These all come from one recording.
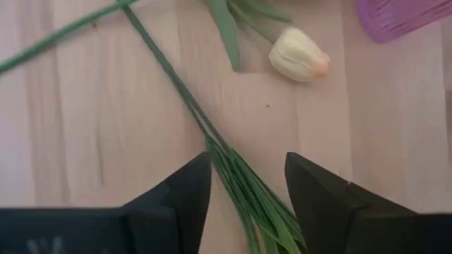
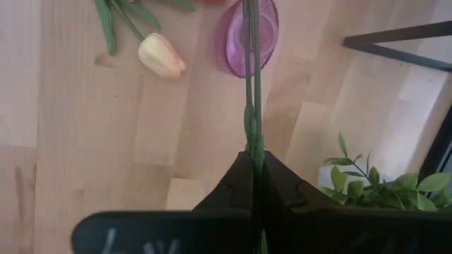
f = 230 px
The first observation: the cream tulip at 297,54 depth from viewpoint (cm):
17.1
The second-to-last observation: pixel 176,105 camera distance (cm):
18.2
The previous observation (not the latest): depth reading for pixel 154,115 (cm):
18.0
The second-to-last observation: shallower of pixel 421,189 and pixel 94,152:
pixel 94,152
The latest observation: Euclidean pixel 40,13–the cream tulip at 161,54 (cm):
11.0
